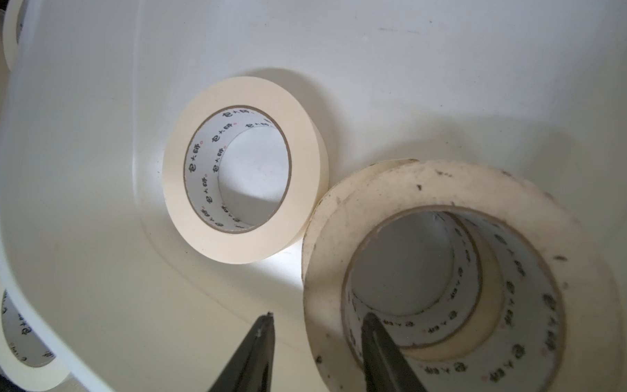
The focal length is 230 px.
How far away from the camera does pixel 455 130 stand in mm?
159

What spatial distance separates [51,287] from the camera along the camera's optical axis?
5.22 inches

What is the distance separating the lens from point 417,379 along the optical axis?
2.48 inches

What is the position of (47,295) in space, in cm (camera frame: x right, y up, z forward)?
(-14.7, -5.1, 12.9)

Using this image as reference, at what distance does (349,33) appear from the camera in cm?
17.8

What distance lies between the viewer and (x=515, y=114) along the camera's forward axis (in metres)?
0.152

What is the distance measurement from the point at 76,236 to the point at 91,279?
31 millimetres

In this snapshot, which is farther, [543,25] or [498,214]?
[543,25]

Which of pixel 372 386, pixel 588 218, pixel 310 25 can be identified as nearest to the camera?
pixel 372 386

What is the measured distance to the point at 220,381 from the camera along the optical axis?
6.3 centimetres

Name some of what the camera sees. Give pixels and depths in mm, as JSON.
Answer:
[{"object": "storage box", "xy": [415, 59], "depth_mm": 166}]

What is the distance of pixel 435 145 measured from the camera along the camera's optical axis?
6.37 inches

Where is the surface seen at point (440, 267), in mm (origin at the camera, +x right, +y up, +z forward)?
(86, -45, 158)

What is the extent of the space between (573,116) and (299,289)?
0.686 ft

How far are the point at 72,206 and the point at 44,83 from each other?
0.071m

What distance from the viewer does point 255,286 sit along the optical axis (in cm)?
18.6

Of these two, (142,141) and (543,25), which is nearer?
(543,25)

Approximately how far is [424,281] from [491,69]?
0.141 metres
